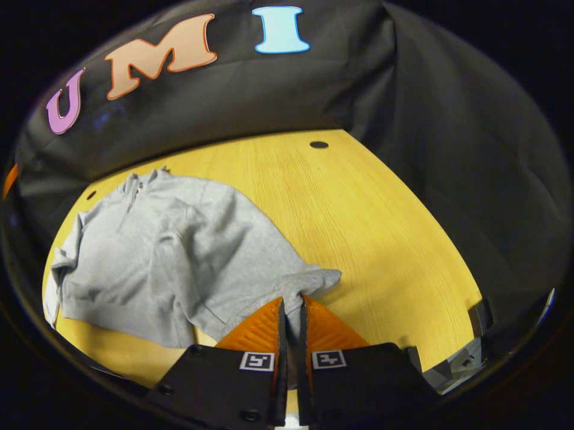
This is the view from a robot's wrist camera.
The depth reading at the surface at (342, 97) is 52.9 cm.
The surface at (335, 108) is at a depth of 56.1 cm.
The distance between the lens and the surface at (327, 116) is 58.4 cm.
